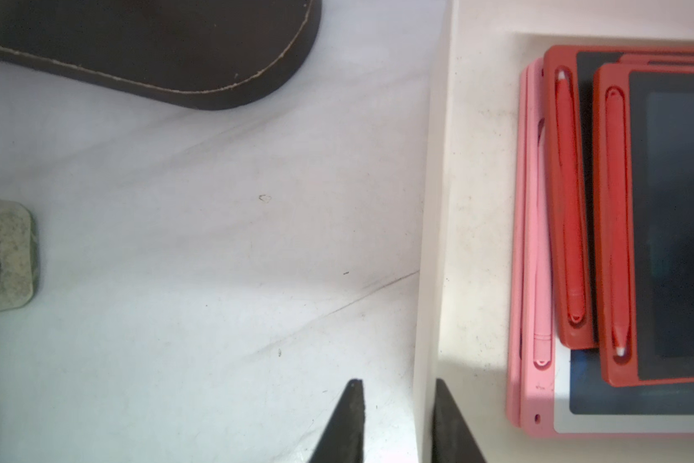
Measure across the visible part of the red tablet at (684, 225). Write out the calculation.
True span ≈ 14.7 cm
Opposite edges: (684, 65), (684, 382)
Span in the image = 382 - 65 = 317 px
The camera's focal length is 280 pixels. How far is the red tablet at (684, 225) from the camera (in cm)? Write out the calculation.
Distance from the camera = focal length × true span / span in the image = 280 × 14.7 / 317 = 13.0 cm
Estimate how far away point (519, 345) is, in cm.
14.9
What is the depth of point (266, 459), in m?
0.145
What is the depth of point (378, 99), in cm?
15.8
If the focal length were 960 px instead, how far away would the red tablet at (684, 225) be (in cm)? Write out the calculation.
Distance from the camera = focal length × true span / span in the image = 960 × 14.7 / 317 = 44.5 cm
